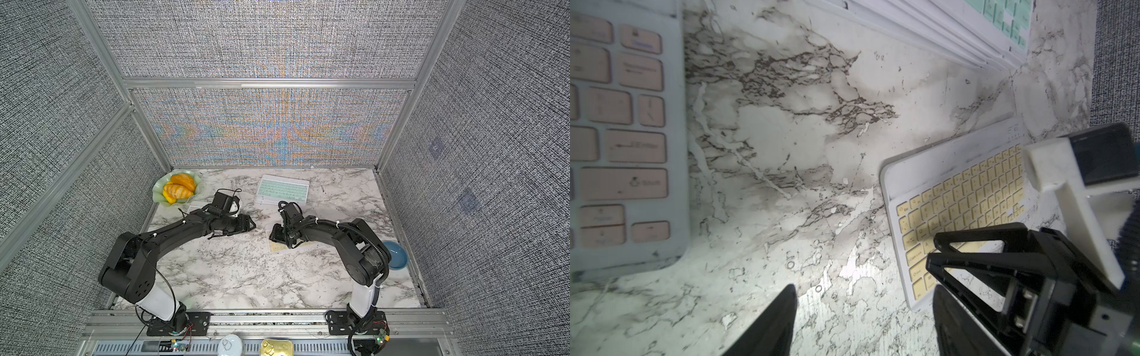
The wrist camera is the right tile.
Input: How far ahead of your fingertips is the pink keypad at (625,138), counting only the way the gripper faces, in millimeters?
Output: 32
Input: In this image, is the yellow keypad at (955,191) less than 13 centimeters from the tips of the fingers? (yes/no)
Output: No
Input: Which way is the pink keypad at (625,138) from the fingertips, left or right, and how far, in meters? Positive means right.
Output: -0.113
